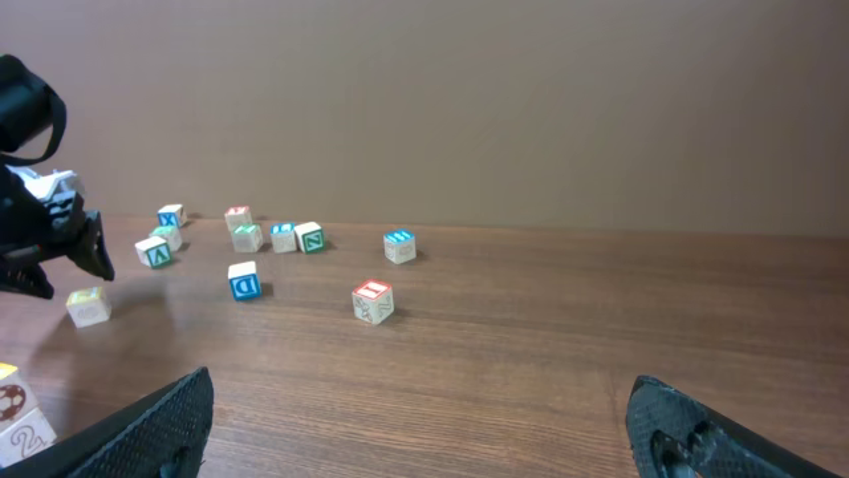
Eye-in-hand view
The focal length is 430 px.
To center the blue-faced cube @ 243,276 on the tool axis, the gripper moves 200 millimeters left and 167 millimeters down.
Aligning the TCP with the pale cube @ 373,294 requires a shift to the left.
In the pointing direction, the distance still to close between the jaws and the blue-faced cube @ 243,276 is 344 millimeters.
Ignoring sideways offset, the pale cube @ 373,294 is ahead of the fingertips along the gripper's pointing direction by 293 millimeters.
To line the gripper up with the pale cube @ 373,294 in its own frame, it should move 49 millimeters left and 157 millimeters down.
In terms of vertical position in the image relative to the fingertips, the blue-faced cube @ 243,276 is further up.
